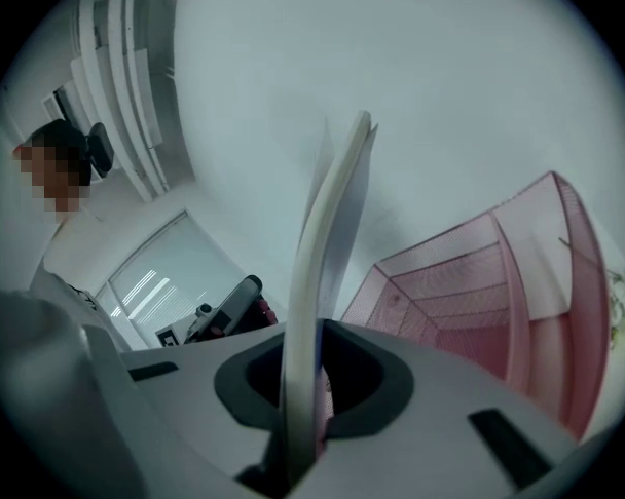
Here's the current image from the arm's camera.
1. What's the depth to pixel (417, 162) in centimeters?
30.7 cm
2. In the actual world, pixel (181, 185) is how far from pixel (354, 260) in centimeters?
210.3 cm
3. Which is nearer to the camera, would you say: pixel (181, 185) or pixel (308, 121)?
pixel (308, 121)
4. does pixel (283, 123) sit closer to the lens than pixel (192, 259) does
yes
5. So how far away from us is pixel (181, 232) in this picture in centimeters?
132.8 cm
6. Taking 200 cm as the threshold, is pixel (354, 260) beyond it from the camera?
no
